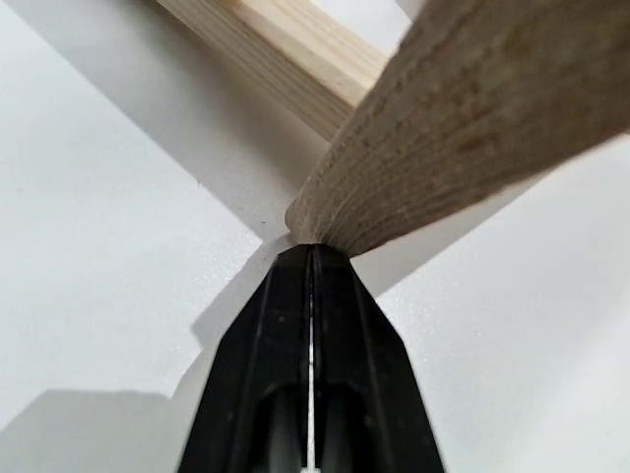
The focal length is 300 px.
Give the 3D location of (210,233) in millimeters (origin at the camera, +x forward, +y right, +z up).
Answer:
(109, -38, 5)

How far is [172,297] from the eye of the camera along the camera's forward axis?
0.098m

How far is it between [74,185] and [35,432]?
7.6cm

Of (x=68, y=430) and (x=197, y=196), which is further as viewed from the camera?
(x=197, y=196)

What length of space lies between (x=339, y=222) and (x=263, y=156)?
6.4 centimetres

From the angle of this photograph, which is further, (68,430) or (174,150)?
(174,150)

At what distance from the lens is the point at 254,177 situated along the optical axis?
12.3 cm

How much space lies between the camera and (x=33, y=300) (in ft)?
0.290

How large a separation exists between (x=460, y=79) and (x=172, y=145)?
0.109 meters

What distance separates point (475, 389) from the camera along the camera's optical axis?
0.106 m

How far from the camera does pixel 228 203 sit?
116 millimetres

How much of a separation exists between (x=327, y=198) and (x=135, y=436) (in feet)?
0.276

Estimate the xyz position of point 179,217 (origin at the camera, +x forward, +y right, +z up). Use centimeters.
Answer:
(10.9, -4.9, 1.0)

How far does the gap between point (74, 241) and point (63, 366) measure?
0.038 metres

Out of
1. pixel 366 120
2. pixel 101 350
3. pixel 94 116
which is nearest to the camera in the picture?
pixel 366 120

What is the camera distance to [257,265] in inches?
4.27

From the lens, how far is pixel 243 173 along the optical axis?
0.123 metres

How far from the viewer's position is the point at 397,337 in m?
0.060

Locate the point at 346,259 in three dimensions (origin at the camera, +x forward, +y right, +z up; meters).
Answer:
(0.078, 0.008, -0.004)

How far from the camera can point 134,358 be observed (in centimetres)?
8.9

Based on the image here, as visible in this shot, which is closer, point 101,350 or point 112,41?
point 101,350

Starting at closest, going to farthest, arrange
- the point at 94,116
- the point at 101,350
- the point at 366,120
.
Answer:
1. the point at 366,120
2. the point at 101,350
3. the point at 94,116
